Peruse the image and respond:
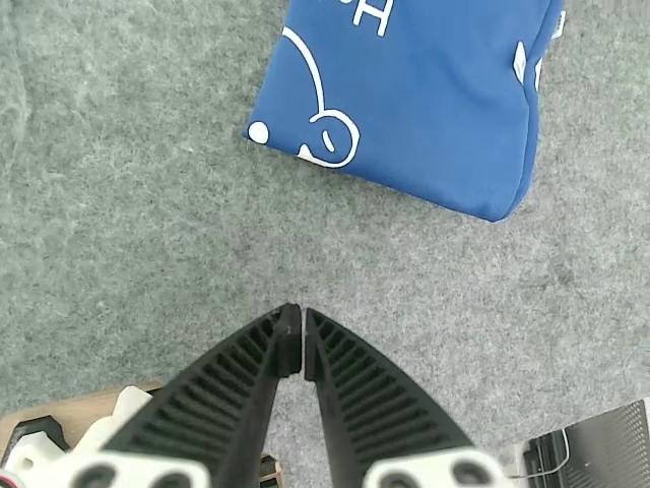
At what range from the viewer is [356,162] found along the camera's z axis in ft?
0.730

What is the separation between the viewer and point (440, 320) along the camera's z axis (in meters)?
0.281

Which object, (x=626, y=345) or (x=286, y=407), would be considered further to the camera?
(x=626, y=345)

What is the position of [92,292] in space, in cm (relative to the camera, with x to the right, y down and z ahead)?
(-11.6, 2.3, 22.0)

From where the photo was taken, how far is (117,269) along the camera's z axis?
223 mm

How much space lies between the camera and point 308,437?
0.841ft

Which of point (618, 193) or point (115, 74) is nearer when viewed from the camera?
point (115, 74)

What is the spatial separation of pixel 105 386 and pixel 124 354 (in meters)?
0.017

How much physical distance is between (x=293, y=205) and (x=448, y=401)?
0.154 metres

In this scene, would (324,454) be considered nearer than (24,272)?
No

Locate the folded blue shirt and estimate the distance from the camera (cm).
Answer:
(406, 103), 22.5 cm

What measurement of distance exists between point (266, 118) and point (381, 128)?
0.182ft

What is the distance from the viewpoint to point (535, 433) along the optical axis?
305 mm

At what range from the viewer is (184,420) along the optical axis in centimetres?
8.6

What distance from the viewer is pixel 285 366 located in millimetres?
124

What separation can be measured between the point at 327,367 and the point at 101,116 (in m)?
0.178

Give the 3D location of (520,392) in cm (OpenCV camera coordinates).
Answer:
(12.2, 9.7, 30.1)

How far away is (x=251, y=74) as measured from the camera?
0.787 ft
